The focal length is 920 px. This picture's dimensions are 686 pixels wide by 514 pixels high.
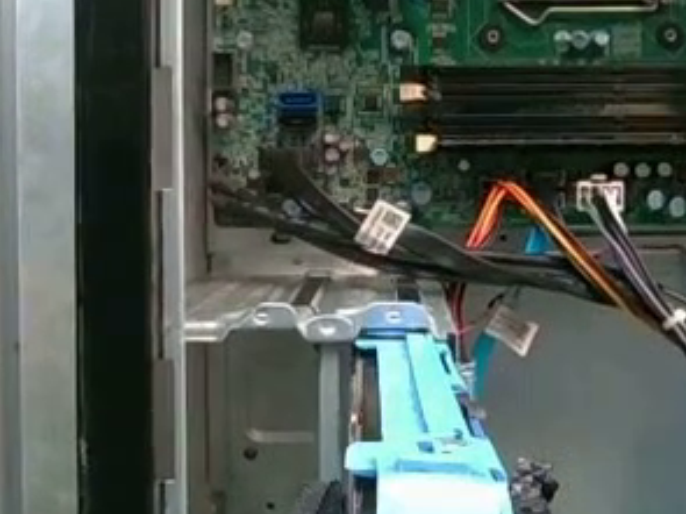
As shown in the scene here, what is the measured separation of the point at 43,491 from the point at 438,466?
32.7 cm

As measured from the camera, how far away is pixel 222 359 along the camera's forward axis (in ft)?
1.35

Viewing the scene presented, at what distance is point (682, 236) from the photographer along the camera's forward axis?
39.6cm

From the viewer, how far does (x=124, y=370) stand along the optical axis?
239mm

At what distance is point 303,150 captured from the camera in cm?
38.5

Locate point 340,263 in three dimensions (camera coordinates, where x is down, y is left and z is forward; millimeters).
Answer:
(2, 1, 396)

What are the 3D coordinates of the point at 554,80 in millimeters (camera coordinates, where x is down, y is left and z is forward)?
(-73, -88, 374)

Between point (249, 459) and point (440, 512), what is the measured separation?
0.983 feet

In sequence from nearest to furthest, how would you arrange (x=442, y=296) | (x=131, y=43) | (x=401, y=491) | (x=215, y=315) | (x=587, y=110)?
(x=401, y=491) < (x=131, y=43) < (x=215, y=315) < (x=442, y=296) < (x=587, y=110)

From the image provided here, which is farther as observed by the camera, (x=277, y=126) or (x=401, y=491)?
(x=277, y=126)

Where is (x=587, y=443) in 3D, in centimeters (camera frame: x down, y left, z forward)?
(8.2, -10.8, 41.4)

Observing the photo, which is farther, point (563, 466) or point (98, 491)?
point (563, 466)

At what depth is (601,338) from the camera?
0.41 meters

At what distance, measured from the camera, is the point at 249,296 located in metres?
0.33

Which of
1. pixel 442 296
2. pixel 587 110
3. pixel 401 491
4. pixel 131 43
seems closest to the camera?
pixel 401 491

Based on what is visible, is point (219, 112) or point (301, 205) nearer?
point (301, 205)

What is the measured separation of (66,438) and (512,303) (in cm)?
20.9

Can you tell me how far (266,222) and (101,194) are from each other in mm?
113

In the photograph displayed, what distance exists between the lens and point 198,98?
1.214 ft

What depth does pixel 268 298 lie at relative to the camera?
1.063ft

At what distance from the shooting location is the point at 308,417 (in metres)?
0.41

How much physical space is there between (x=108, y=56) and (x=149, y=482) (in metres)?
0.11

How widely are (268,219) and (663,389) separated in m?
0.20
